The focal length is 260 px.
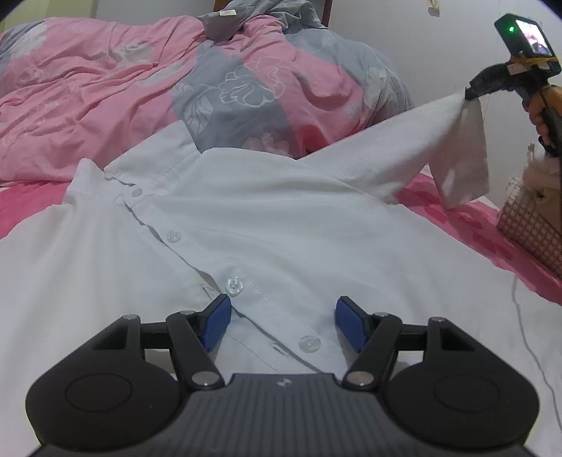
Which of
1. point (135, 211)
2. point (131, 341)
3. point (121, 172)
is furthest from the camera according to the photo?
point (121, 172)

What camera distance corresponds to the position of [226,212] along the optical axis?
0.754 feet

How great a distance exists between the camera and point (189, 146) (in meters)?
0.28

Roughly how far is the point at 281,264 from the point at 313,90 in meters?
0.32

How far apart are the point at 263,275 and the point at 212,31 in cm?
61.1

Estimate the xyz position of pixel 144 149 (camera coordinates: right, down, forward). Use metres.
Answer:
(-0.157, -0.100, 0.256)

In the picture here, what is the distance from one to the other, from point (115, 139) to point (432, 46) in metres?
1.53

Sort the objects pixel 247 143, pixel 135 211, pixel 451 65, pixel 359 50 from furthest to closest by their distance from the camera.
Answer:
pixel 451 65
pixel 359 50
pixel 247 143
pixel 135 211

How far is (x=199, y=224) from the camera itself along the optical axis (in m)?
0.21

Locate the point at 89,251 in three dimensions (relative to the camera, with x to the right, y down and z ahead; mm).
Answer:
(-146, 10, 158)

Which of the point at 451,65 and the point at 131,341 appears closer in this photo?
the point at 131,341

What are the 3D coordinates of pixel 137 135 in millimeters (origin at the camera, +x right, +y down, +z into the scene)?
(-184, -129, 276)

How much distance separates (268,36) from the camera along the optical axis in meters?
0.40

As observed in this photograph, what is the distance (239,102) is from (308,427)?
360 mm

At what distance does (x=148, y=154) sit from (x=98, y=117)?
124 millimetres

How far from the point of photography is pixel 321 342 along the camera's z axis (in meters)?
0.13

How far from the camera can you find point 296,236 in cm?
21.2

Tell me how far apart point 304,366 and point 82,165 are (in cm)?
30.5

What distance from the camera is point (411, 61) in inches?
42.75

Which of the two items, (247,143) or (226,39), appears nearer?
(247,143)

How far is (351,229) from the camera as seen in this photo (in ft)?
0.70

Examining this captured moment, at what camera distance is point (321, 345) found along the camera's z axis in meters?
0.13
